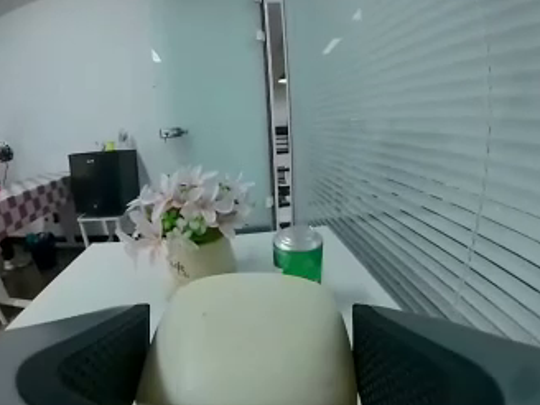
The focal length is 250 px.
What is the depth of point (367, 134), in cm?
48.1
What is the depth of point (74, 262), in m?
0.474
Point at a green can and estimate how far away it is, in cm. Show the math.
Position in the image: (297, 246)
Endpoints: (274, 254), (321, 254)
Apparent span = 321 - 274 = 47 px
Real span ≈ 5.9 cm
Distance = focal length · real span / apparent span = 250 · 5.9 / 47 = 31.4 cm
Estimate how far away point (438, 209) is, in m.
0.301
